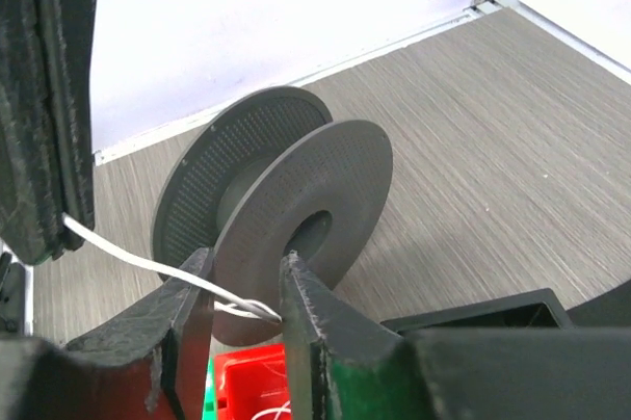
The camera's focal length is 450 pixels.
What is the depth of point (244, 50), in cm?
65.1
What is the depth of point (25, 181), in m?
0.099
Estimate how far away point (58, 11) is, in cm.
9.3
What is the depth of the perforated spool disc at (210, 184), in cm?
33.3
